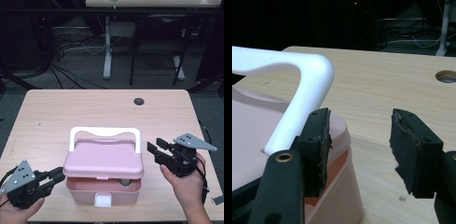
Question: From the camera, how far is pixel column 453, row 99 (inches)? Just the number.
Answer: 14.9

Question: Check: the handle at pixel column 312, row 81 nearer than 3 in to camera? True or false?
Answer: False

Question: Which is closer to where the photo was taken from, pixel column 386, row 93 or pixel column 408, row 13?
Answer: pixel column 386, row 93

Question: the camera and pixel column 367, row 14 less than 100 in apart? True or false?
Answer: True

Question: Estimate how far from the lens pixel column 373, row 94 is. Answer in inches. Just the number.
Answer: 17.0

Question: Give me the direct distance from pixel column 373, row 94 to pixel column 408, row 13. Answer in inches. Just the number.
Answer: 80.0

